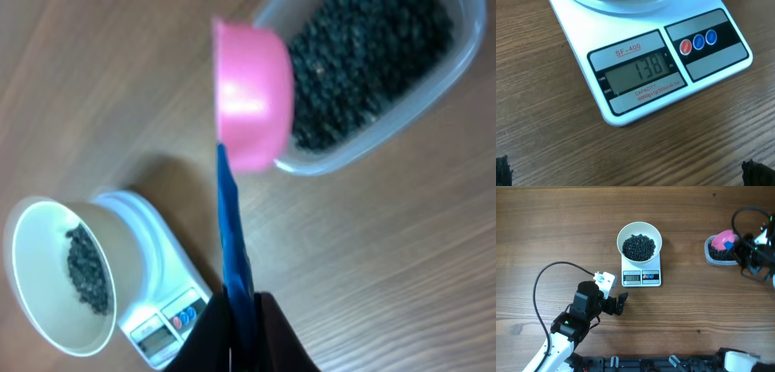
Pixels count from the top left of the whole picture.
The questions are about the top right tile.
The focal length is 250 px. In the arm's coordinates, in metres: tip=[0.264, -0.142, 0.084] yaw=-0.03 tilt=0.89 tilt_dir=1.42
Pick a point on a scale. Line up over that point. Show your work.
Scale: at (647, 62)
Where the gripper would land: (612, 185)
Error right in the image ≈ 0.023 m
Error up in the image ≈ 0.094 m
Image right, in the arm's axes = (cos(yaw), sin(yaw)) = (cos(-0.03), sin(-0.03)) = (1.000, -0.030)
Image up, in the arm's axes = (-sin(yaw), cos(yaw)) = (0.030, 1.000)
Move = error right * image right + error up * image up = 0.023 * (1.000, -0.030) + 0.094 * (0.030, 1.000) = (0.026, 0.093) m
Goal = tip + move = (0.264, -0.142) + (0.026, 0.093) = (0.290, -0.049) m
Length of the move = sqrt(0.026^2 + 0.093^2) = 0.097 m
Lined up before moving (within 0.02 m)? 0.097 >= 0.02, so no
